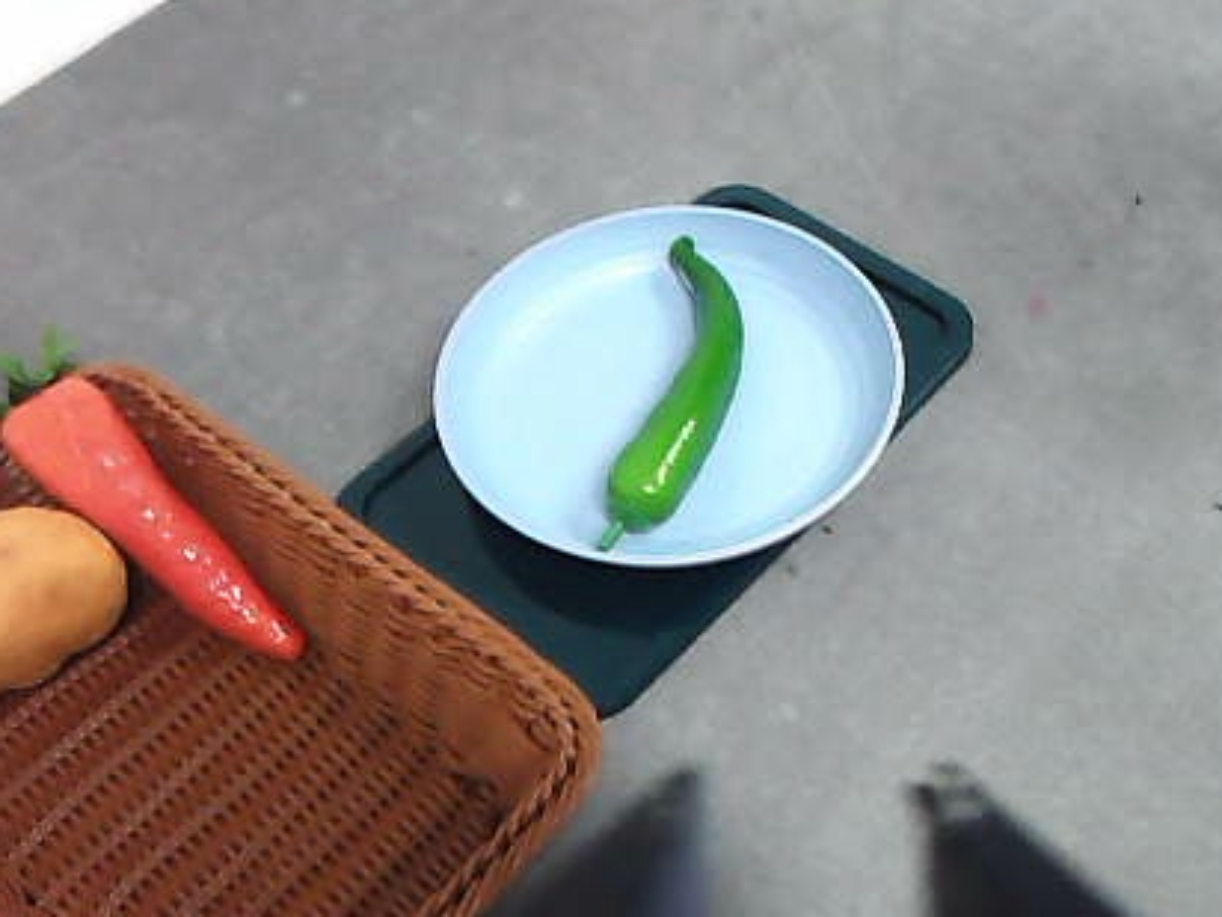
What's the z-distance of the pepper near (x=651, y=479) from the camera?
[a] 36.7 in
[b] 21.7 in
b
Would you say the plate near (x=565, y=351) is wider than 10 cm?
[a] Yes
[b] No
a
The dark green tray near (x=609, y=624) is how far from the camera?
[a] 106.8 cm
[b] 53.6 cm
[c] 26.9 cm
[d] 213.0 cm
b
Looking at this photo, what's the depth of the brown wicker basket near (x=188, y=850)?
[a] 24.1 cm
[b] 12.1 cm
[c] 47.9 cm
c
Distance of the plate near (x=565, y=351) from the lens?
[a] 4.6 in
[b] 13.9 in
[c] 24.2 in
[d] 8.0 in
c
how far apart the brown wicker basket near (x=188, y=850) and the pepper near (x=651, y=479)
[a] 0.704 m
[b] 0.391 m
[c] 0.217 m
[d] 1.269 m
c
